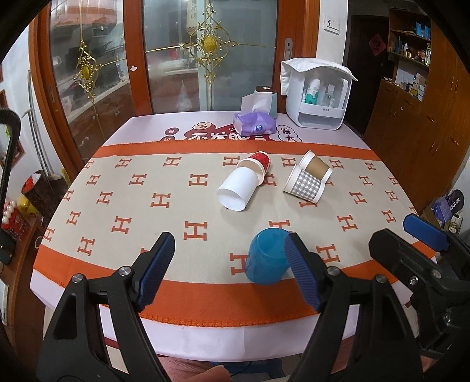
the white cup located at (235, 191) actual length: 10cm
spatial distance the purple tissue pack located at (257, 122) to the blue plastic cup located at (266, 264): 52cm
direct distance the white organiser box located at (305, 114)–the white cup located at (235, 191): 55cm
width (the white cup located at (235, 191)): 7cm
